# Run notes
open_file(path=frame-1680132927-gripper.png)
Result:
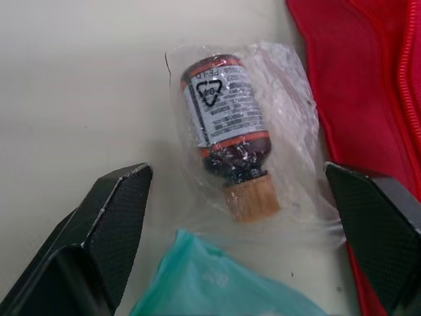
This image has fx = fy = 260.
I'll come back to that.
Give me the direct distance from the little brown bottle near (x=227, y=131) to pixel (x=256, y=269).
5 centimetres
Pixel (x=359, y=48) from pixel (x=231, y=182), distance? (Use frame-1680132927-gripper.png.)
9 centimetres
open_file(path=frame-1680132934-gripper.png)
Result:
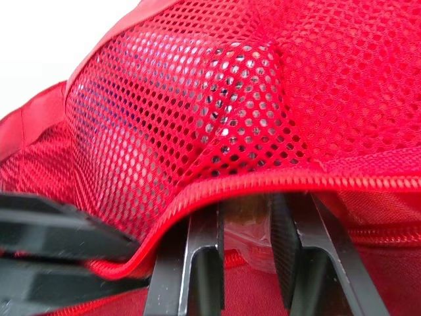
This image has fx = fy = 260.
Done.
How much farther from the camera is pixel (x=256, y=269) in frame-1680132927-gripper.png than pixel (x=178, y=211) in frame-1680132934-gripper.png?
3 centimetres
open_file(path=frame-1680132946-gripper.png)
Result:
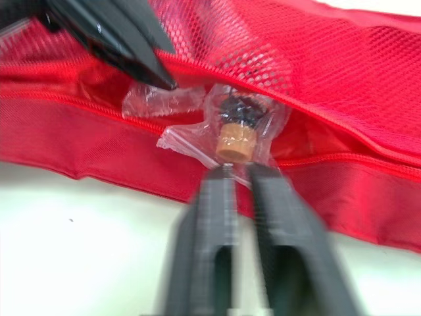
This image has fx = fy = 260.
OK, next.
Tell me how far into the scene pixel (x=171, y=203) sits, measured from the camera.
13 centimetres
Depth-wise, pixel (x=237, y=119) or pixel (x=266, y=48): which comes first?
pixel (x=237, y=119)
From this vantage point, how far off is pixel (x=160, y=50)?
11 centimetres
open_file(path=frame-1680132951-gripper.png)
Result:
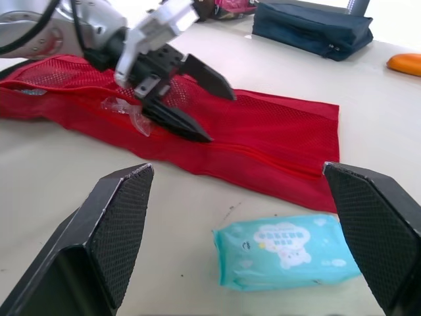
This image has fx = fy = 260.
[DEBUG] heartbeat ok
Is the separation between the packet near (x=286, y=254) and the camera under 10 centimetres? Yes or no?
no
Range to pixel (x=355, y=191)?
8 centimetres
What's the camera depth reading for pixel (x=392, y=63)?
47 centimetres
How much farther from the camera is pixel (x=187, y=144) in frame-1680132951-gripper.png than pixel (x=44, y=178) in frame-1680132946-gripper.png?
14 centimetres
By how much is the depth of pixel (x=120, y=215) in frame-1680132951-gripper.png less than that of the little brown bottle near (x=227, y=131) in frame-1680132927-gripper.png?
3 centimetres
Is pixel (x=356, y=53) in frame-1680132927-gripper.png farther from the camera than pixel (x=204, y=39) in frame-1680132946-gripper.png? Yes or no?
no
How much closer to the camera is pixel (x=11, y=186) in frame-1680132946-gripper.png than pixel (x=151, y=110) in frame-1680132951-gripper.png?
14 centimetres
